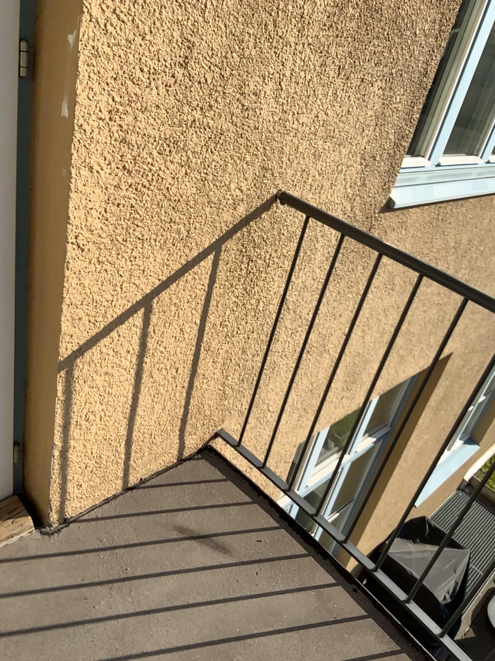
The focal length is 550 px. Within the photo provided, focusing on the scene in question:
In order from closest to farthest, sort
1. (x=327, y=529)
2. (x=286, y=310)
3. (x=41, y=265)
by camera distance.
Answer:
1. (x=41, y=265)
2. (x=327, y=529)
3. (x=286, y=310)

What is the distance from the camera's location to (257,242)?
1733 mm

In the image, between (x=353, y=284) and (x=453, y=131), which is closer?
(x=353, y=284)

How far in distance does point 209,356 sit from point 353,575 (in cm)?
85

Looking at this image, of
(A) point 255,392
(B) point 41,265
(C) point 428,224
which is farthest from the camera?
(C) point 428,224

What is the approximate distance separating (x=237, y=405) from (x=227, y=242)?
771 millimetres

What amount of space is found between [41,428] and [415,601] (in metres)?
1.23

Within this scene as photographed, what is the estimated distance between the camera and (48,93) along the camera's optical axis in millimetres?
1141

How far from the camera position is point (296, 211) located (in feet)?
5.95

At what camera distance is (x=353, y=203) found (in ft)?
6.70

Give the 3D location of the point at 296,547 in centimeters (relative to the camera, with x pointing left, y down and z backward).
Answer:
(-16, 73, -183)

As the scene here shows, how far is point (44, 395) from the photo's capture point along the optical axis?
154 centimetres

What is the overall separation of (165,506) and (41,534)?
395 millimetres

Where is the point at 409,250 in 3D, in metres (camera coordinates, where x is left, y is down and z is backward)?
(-0.71, -0.34, -2.43)

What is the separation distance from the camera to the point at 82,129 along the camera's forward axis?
1.12m

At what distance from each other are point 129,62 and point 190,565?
139cm

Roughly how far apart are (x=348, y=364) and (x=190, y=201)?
1.69 m

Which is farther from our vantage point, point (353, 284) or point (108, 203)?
point (353, 284)

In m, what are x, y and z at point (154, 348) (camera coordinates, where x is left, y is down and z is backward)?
(0.28, 0.06, -1.64)

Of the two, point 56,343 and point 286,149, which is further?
point 286,149

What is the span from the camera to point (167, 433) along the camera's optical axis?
6.31 feet

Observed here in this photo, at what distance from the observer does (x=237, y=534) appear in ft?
6.00

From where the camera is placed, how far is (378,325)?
2.69 meters
